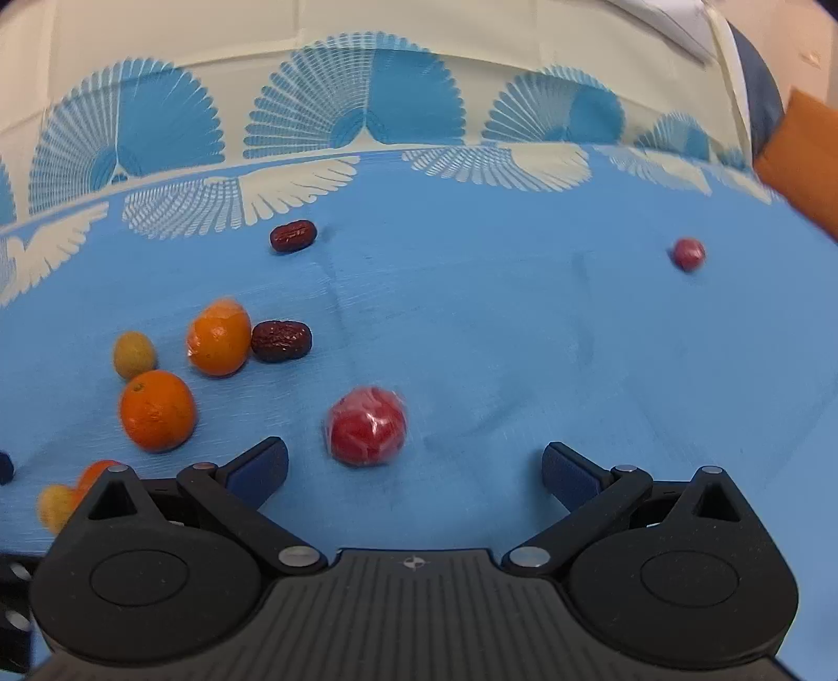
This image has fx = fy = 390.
(1) A helper must lay a rope straight from the camera to one object. Which requires the shortest rope, the tan fruit at pixel (135, 355) or the dark red date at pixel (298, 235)? Format: JSON
Solution: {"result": "the tan fruit"}
(2) Claim one: the dark red date sits left of the tan fruit at pixel (135, 355). Claim two: the dark red date sits right of the tan fruit at pixel (135, 355). Which claim is false, the second claim or the first claim? Format: JSON
Solution: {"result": "the first claim"}
(3) Rebuilding this photo as paper cutout layers, should the red fruit at pixel (367, 424) be placed behind the dark red date? Format: JSON
Solution: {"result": "no"}
(4) To bring the tan fruit at pixel (135, 355) horizontally closer to the dark red date, is moving it rightward in the image the wrong way? Format: JSON
Solution: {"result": "no"}
